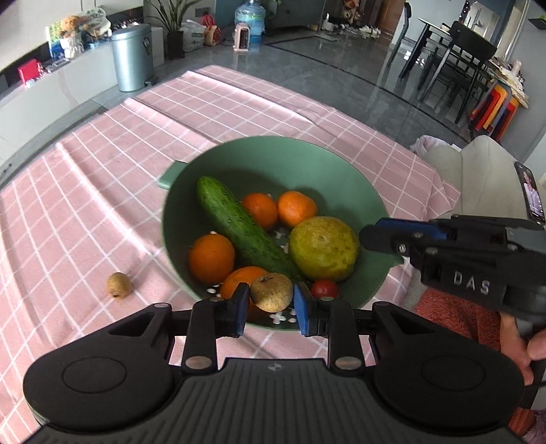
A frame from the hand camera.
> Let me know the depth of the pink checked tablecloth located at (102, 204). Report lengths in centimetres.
Approximately 27.5 cm.
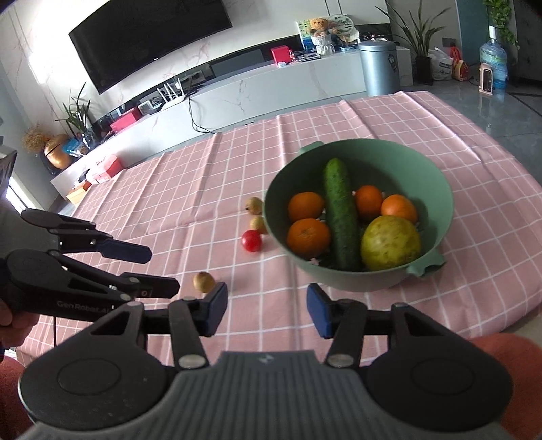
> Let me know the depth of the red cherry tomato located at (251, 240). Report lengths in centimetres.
Approximately 32.2 cm.
